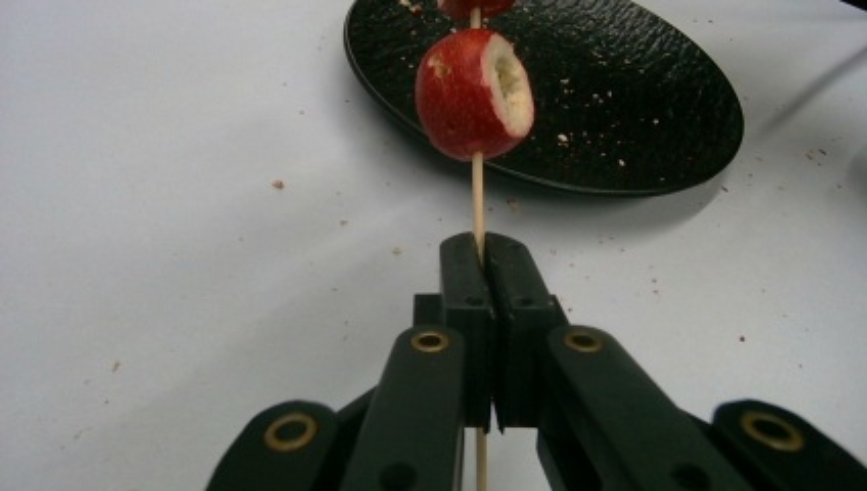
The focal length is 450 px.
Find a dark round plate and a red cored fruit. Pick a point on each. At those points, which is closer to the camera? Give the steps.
Dark round plate: at (636, 134), depth: about 21.8 cm
Red cored fruit: at (473, 95), depth: about 8.4 cm
Depths: 8.4 < 21.8
Closer to the camera: red cored fruit
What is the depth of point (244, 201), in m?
0.171
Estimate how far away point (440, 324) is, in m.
0.079
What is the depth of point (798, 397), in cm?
15.4
